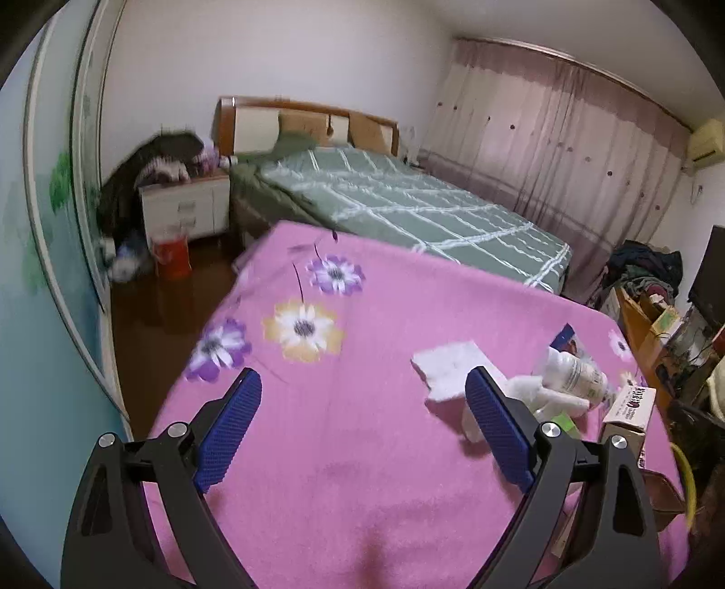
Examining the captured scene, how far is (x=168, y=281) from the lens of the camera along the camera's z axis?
1.345 metres

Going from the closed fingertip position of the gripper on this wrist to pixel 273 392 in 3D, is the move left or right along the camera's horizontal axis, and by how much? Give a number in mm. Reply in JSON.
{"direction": "left", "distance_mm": 63}

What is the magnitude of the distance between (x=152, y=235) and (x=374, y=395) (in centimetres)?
170.7

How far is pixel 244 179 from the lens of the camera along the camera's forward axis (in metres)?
1.457

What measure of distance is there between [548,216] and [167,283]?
333.8 cm

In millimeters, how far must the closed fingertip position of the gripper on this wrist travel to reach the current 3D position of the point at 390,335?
133

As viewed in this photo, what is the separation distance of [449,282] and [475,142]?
3174mm

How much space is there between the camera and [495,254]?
104.8 centimetres

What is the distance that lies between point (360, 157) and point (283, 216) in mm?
1171

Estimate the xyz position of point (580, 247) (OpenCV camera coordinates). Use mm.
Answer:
(2256, -524, 2152)

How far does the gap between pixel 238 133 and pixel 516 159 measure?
107.76 inches

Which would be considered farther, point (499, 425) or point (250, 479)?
point (250, 479)

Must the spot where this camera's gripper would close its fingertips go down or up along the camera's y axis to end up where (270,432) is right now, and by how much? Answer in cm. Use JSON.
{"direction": "down", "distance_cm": 5.3}

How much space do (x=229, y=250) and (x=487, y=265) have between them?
156.6 centimetres

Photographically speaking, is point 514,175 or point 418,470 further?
point 514,175

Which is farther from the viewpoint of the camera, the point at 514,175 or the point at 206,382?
the point at 514,175

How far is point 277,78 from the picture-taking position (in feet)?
5.248

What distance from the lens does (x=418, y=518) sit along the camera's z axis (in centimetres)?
12.9

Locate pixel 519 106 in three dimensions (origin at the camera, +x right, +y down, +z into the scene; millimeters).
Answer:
(1759, -2123, 2150)

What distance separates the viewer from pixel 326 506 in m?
0.129

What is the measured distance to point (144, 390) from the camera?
82.3 centimetres

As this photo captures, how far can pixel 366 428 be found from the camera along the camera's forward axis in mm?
180

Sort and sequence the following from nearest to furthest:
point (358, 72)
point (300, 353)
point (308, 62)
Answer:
1. point (300, 353)
2. point (308, 62)
3. point (358, 72)

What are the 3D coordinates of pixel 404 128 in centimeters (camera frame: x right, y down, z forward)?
(51.7, -195.0, 274.5)

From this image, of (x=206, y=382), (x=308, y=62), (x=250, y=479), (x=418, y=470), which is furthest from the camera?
(x=308, y=62)

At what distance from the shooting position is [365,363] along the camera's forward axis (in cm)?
22.9

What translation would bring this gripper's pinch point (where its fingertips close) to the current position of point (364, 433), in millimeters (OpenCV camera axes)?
(3, 58, 46)
